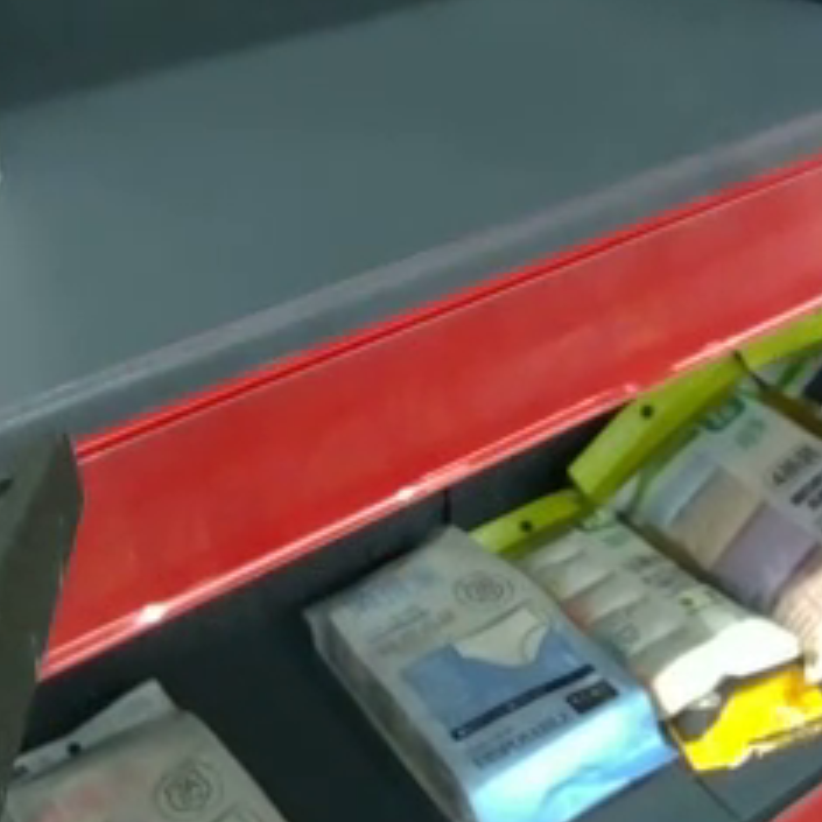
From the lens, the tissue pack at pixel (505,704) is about 631mm away.
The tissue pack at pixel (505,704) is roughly 125mm across.
